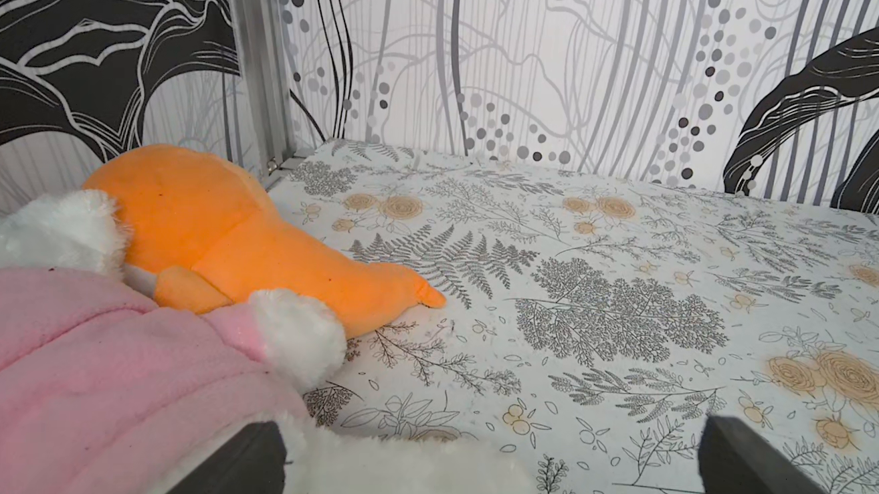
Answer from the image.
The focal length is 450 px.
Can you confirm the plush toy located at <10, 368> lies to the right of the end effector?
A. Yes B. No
B
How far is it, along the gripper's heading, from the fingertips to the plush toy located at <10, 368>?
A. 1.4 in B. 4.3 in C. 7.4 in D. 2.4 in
A
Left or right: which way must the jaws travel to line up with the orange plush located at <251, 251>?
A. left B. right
A
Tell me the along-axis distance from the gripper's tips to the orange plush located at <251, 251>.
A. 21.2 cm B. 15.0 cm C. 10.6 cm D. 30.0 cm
B
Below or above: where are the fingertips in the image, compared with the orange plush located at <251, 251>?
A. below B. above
A
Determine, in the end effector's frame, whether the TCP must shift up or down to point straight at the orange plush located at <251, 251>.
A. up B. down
B
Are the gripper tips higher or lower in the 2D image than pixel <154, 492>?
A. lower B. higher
B
